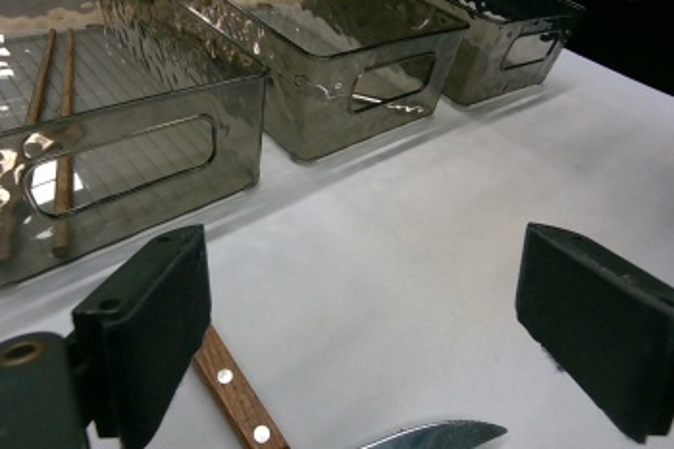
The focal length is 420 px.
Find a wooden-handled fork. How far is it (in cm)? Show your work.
Position in the image: (237, 401)
Endpoints: (220, 406), (249, 387)
Size in the image = sqrt((249 - 220)^2 + (406 - 387)^2) = 35 px
Physical size: about 1.3 cm
Distance = focal length * physical size / size in the image = 420 * 1.3 / 35 = 15.6 cm
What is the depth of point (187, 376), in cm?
17.3
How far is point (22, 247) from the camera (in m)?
0.177
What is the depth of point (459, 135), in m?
0.346
